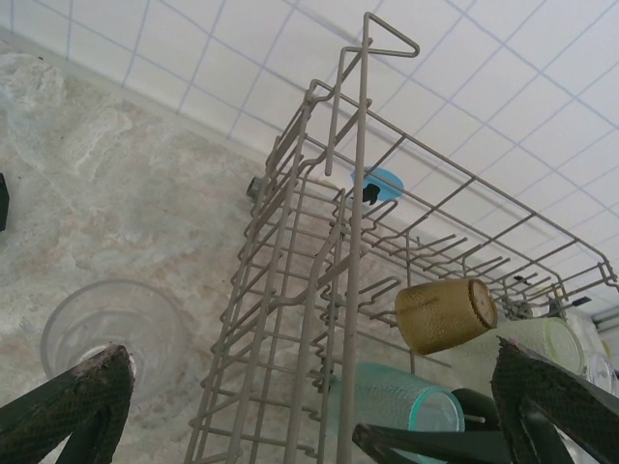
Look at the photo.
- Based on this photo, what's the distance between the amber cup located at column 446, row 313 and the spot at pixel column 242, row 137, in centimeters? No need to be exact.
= 37
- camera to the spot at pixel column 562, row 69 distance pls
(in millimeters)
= 435
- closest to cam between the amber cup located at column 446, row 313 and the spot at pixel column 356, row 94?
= amber cup located at column 446, row 313
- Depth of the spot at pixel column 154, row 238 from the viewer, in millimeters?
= 387
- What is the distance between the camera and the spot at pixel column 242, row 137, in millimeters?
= 549
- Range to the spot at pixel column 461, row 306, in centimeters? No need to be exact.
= 35
